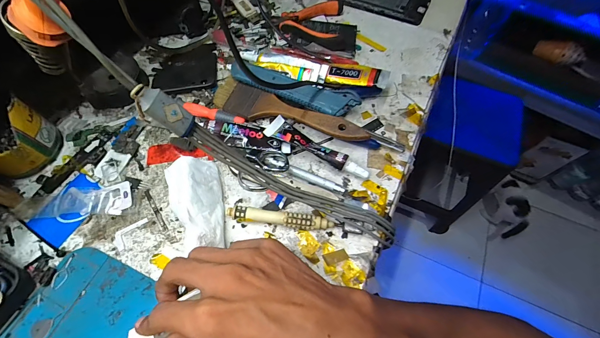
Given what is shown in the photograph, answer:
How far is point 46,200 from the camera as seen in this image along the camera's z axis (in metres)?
0.253

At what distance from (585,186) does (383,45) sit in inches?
49.29

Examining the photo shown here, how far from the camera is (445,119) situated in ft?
2.601

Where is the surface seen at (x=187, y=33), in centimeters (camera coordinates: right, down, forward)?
(-14.8, -17.9, 35.7)

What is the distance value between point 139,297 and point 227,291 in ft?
0.357

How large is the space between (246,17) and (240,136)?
203 millimetres

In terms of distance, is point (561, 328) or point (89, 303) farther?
point (561, 328)

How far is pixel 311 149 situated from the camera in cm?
26.1

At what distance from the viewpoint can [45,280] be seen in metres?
0.221

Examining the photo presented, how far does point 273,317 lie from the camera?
15.4 centimetres

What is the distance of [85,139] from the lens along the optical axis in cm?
28.5

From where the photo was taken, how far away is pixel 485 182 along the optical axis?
32.42 inches

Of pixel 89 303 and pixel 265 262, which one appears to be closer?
pixel 265 262

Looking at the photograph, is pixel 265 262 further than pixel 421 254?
No

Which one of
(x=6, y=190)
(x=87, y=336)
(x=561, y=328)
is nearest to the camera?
(x=87, y=336)

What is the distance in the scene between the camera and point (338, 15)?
38.6 centimetres

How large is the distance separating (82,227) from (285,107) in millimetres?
218

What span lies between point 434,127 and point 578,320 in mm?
843

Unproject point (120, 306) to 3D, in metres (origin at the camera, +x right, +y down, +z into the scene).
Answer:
(-0.142, 0.109, 0.214)

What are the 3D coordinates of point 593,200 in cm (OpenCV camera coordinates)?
(117.5, 12.5, 109.0)

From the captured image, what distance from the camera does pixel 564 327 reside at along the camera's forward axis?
939 millimetres

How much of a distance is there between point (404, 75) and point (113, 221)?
35.1cm

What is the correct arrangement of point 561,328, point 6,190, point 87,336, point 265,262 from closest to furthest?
1. point 265,262
2. point 87,336
3. point 6,190
4. point 561,328
